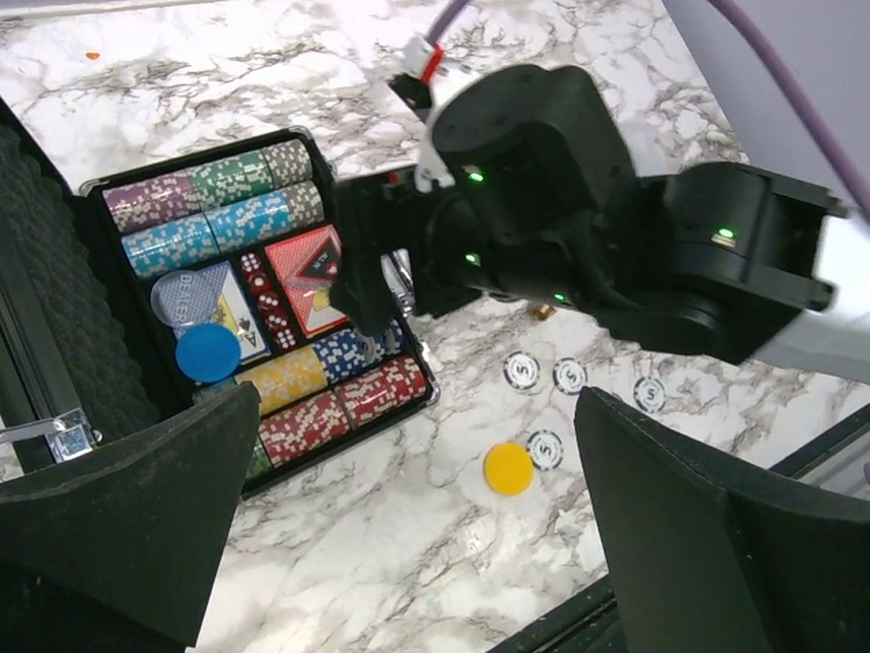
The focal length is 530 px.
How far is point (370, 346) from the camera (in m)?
0.475
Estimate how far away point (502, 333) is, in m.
0.558
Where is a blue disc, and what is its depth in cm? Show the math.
Position in the image: (207, 350)
Opposite edges: (176, 353), (239, 353)
Span in pixels = 239 - 176 = 63 px
Actual span ≈ 4.9 cm
Distance = focal length * actual span / span in pixels = 530 * 4.9 / 63 = 41.2 cm
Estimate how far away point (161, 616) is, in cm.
9.9
